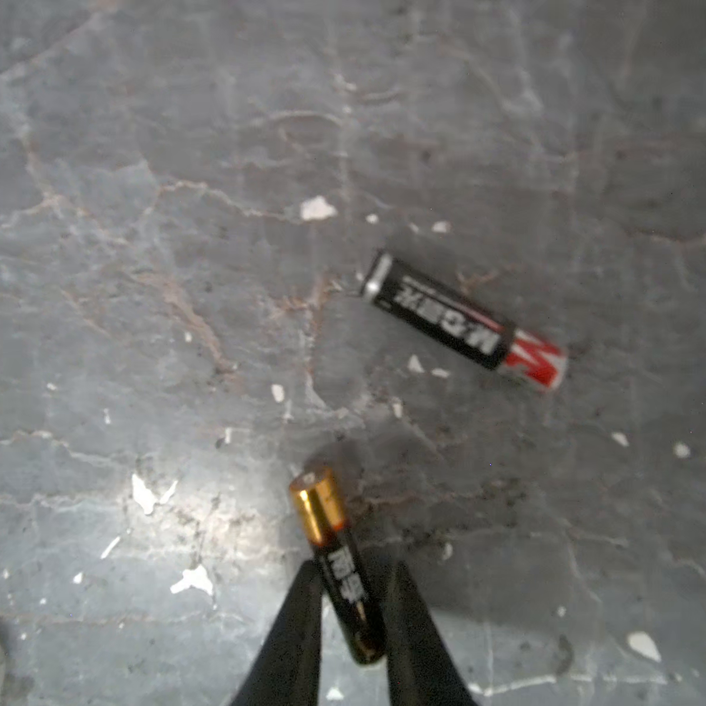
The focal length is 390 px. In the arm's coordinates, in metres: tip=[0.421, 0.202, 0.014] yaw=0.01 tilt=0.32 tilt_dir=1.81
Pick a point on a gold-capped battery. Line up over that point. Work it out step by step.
Gold-capped battery: pixel (333, 550)
Spot straight below the gripper: (351, 579)
Gap right in the image ≈ -0.004 m
Gap up in the image ≈ 0.010 m
Image right, in the arm's axes = (cos(yaw), sin(yaw)) = (cos(0.01), sin(0.01)) = (1.000, 0.010)
Image up, in the arm's axes = (-sin(yaw), cos(yaw)) = (-0.010, 1.000)
Move = gap right · image right + gap up · image up = -0.004 · (1.000, 0.010) + 0.010 · (-0.010, 1.000) = (-0.004, 0.010) m
Goal = tip + move = (0.421, 0.202) + (-0.004, 0.010) = (0.417, 0.212) m
Length of the move = √((-0.004)² + 0.010²) = 0.011 m
Lined up to begin with (within 0.02 m)? 0.011 < 0.02, so yes
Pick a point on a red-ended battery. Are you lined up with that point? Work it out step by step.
Red-ended battery: pixel (465, 321)
Spot straight below the gripper: (351, 579)
Gap right in the image ≈ 0.023 m
Gap up in the image ≈ 0.059 m
Image right, in the arm's axes = (cos(yaw), sin(yaw)) = (cos(0.01), sin(0.01)) = (1.000, 0.010)
Image up, in the arm's axes = (-sin(yaw), cos(yaw)) = (-0.010, 1.000)
Move = gap right · image right + gap up · image up = 0.023 · (1.000, 0.010) + 0.059 · (-0.010, 1.000) = (0.022, 0.059) m
Goal = tip + move = (0.421, 0.202) + (0.022, 0.059) = (0.443, 0.261) m
Length of the move = √(0.022² + 0.059²) = 0.063 m
Lined up (within 0.02 m)? 0.063 ≥ 0.02, so no
